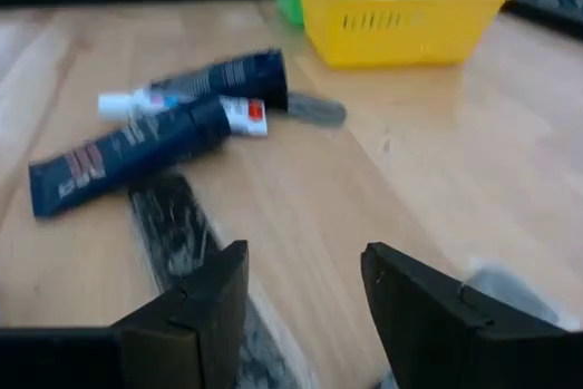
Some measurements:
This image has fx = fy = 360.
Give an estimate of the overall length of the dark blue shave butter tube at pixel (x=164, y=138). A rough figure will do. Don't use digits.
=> ten centimetres
